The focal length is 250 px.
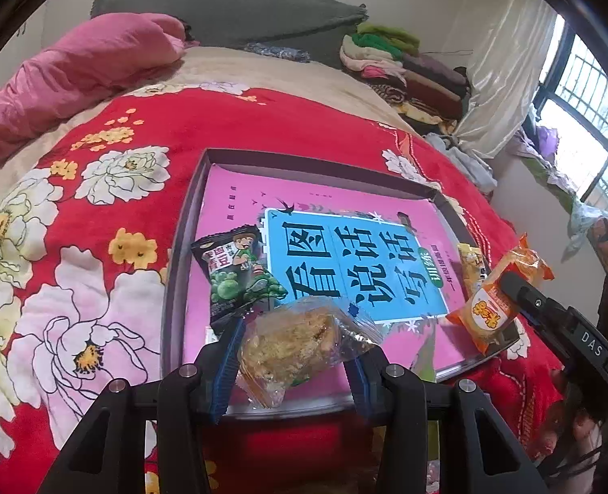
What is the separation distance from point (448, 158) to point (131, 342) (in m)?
1.591

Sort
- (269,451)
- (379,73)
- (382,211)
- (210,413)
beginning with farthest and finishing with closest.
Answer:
(379,73)
(382,211)
(269,451)
(210,413)

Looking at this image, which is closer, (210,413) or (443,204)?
(210,413)

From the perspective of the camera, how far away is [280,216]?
22.6cm

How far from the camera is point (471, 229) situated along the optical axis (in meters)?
0.325

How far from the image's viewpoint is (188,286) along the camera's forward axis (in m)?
0.153

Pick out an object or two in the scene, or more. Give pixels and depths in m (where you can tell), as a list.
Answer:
- clear-wrapped pastry (299, 346)
- blanket (97, 225): 0.147 m
- tray (177, 273): 0.140 m

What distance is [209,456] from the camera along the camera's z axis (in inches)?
3.42

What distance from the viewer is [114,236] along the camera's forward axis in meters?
0.148

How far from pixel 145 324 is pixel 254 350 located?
0.092 metres

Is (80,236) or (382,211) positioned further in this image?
(382,211)

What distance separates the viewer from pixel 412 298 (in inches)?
8.04

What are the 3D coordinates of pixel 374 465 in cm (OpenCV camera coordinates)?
(4.5, 13.3, 10.5)

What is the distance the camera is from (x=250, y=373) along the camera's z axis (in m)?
0.088

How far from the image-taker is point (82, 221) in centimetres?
14.4

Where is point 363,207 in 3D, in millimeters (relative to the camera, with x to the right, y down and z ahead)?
(66, -44, 271)

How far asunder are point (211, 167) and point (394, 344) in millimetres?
229

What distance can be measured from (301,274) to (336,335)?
0.342 ft
